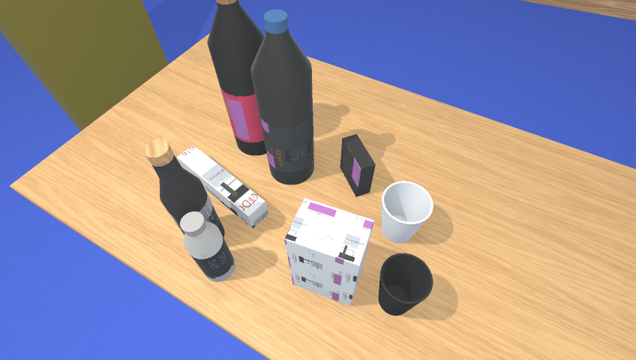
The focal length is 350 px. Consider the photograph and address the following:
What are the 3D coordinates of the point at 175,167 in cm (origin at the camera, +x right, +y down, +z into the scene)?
(-18.0, -1.6, 44.1)

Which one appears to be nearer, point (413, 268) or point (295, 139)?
point (413, 268)

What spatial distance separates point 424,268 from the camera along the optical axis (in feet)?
1.555

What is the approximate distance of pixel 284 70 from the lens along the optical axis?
1.537 feet

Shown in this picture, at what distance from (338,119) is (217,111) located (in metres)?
0.273

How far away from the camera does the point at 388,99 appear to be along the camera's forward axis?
80.6 cm

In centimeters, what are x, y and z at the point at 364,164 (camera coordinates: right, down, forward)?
(7.8, -2.6, 58.4)

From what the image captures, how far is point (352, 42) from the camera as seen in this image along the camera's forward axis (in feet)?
7.670

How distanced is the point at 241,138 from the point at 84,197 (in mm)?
311

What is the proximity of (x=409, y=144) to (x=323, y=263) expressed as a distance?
38.5cm

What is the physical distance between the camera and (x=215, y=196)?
0.642 metres

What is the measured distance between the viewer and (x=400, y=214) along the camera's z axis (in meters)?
0.619

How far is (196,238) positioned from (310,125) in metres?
0.252

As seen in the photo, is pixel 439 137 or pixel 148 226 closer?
pixel 148 226

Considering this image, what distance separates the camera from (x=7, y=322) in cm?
130.5

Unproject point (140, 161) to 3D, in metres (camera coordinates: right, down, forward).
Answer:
(-0.358, -0.037, 0.703)

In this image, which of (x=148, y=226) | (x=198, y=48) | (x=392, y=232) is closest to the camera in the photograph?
(x=392, y=232)

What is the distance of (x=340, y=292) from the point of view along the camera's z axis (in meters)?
0.502

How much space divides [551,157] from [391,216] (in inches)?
16.28

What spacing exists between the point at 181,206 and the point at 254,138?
235 millimetres

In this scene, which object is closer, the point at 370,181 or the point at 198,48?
the point at 370,181

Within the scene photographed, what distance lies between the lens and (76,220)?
0.626 m

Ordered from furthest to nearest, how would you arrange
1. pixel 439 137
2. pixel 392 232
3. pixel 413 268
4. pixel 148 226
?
pixel 439 137 → pixel 148 226 → pixel 392 232 → pixel 413 268
